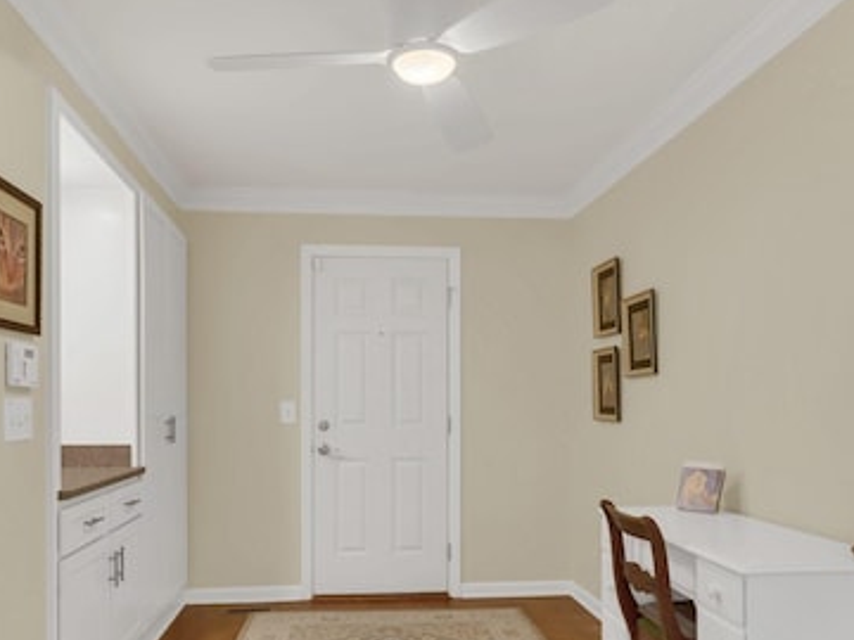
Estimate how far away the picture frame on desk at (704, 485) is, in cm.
270.9
